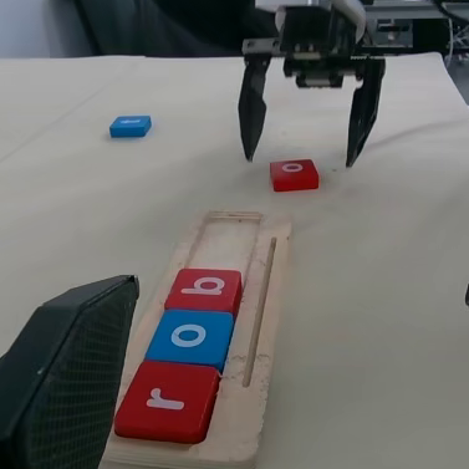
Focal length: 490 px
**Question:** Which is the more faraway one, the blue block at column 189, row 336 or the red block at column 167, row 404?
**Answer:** blue block

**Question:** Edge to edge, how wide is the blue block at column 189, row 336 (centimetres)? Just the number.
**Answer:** 3

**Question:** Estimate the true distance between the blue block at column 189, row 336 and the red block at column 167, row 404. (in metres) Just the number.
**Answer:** 0.03

